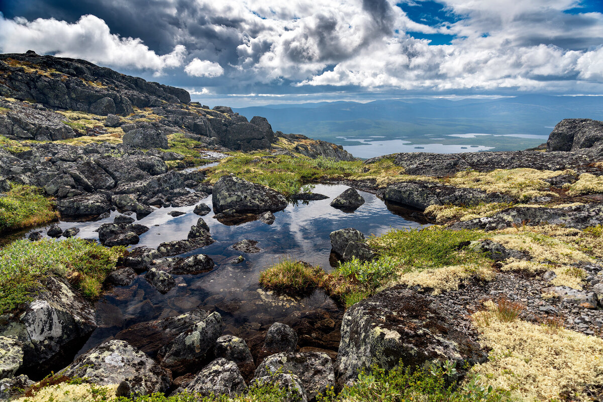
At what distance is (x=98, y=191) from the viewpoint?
29.6 m

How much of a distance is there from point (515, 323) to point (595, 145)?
43.2 m

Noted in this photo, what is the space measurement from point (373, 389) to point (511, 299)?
24.5 ft

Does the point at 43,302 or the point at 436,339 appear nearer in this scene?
the point at 436,339

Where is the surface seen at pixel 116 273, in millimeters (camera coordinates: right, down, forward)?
(-10726, 4177, 14609)

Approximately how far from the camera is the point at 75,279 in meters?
13.1

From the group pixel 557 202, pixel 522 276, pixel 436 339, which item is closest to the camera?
pixel 436 339

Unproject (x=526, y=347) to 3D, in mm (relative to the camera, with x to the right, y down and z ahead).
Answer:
(6046, 3952, 6781)

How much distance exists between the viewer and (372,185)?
37438mm

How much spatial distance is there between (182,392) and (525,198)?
94.8 ft

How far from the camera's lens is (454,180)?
104 ft

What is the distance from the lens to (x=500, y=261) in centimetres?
1309

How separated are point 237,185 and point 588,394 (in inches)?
1078

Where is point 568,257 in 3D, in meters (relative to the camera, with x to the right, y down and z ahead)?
(12.49, 2.63, 11.82)

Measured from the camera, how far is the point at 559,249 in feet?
41.0

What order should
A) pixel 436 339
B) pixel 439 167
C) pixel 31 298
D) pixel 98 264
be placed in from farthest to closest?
pixel 439 167 → pixel 98 264 → pixel 31 298 → pixel 436 339

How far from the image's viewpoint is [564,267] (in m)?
10.9

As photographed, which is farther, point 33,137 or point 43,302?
point 33,137

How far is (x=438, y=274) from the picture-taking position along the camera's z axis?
12117 millimetres

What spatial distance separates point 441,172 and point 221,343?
37.5 metres

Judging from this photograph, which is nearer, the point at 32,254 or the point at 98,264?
the point at 32,254

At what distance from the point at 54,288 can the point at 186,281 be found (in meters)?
5.60

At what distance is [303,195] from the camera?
33.1 meters
